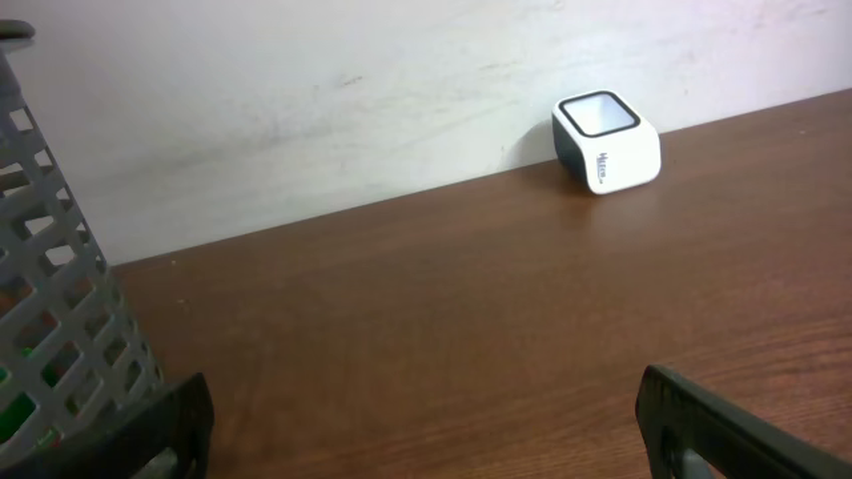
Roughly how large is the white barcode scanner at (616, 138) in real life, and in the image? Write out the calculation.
Real size ≈ 11.6 cm
Edge pixels: (558, 153), (653, 129)
Apparent size = √((653 - 558)² + (153 - 129)²) = 98 px
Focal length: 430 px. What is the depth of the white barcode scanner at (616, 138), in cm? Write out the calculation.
Depth = focal length × real size / apparent size = 430 × 11.6 / 98 = 50.9 cm
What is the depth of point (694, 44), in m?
0.57
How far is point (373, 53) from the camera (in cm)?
54.4
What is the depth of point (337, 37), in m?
0.53
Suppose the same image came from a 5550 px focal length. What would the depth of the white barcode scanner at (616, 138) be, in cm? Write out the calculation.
Depth = focal length × real size / apparent size = 5550 × 11.6 / 98 = 656.9 cm
